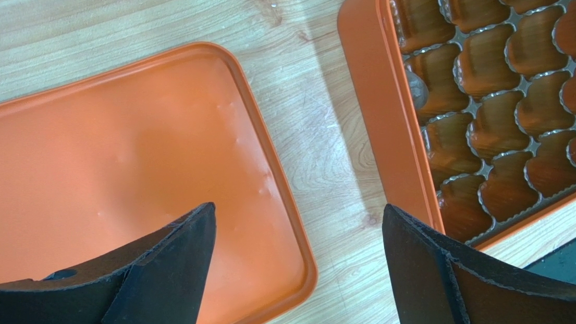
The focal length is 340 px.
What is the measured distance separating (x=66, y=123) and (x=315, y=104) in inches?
5.89

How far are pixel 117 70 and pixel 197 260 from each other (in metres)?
0.131

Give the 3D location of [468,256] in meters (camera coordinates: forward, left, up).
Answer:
(0.087, -0.048, -0.025)

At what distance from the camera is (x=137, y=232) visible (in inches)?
8.38

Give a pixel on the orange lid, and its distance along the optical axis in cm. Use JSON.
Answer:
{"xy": [103, 176], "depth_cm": 20.4}

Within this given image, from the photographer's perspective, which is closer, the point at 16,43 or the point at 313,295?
the point at 16,43

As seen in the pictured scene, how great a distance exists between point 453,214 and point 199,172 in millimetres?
185

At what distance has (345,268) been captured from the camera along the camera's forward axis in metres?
0.257

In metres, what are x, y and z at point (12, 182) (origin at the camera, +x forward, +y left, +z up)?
(0.193, 0.154, -0.012)

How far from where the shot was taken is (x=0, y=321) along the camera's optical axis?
0.154ft

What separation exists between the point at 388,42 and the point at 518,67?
12.2cm

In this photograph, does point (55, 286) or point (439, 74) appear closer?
point (55, 286)

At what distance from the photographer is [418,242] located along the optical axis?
3.94 inches

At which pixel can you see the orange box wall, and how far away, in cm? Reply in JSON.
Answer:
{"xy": [377, 91], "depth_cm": 20.8}

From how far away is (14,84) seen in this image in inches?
7.40

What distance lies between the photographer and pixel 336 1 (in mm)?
226

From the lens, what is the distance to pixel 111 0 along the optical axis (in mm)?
194

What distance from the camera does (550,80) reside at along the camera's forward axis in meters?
0.232

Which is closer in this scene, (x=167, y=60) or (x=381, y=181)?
(x=167, y=60)
